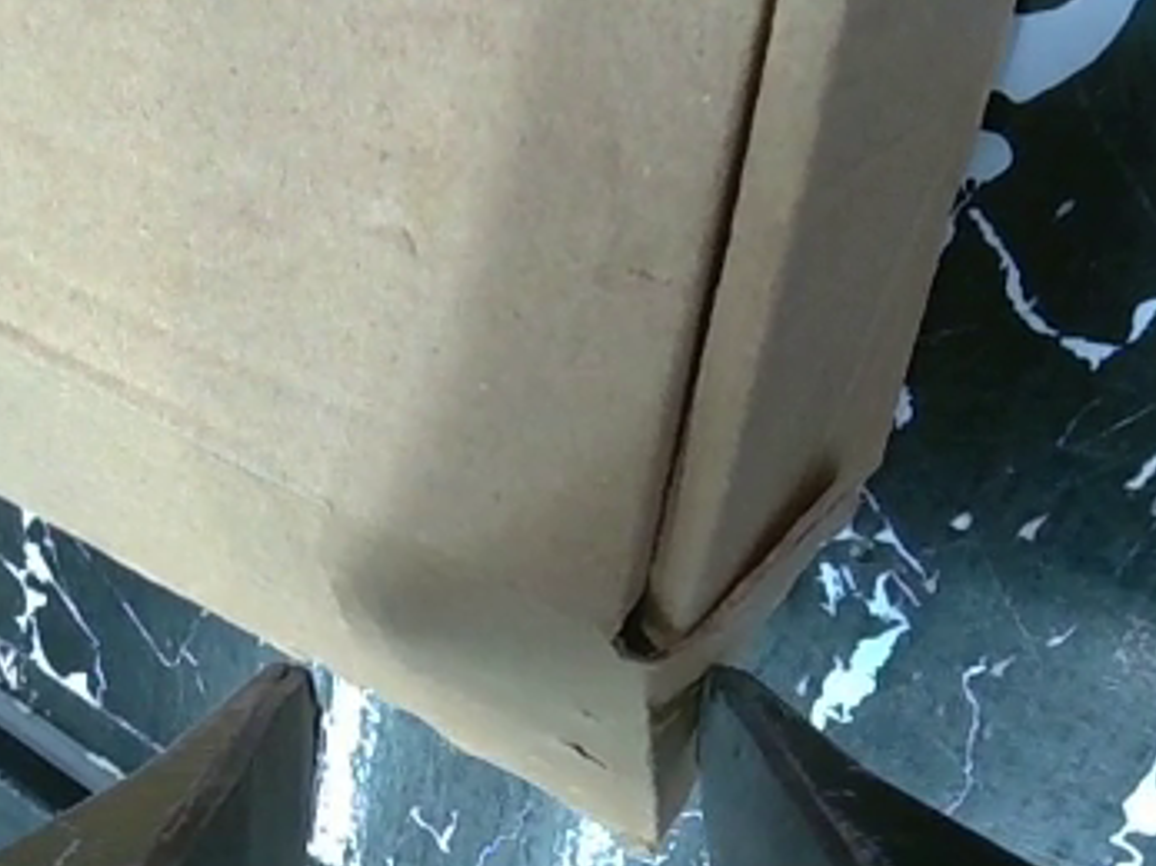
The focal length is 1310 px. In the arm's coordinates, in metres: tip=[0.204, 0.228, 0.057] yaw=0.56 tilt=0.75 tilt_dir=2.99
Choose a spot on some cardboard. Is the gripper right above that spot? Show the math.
Cardboard: at (361, 158)
Going straight down, the gripper lands at: (510, 700)
Offset right in the picture ≈ -0.004 m
Offset up in the picture ≈ 0.061 m
Picture right, in the arm's axes = (cos(yaw), sin(yaw)) = (cos(0.56), sin(0.56)) = (0.847, 0.531)
Picture up, in the arm's axes = (-sin(yaw), cos(yaw)) = (-0.531, 0.847)
Move = offset right × picture right + offset up × picture up = -0.004 × (0.847, 0.531) + 0.061 × (-0.531, 0.847) = (-0.036, 0.050) m
Goal = tip + move = (0.204, 0.228) + (-0.036, 0.050) = (0.168, 0.278) m
Length of the move = √((-0.036)² + 0.050²) = 0.062 m
Lined up (within 0.02 m)? 0.062 ≥ 0.02, so no
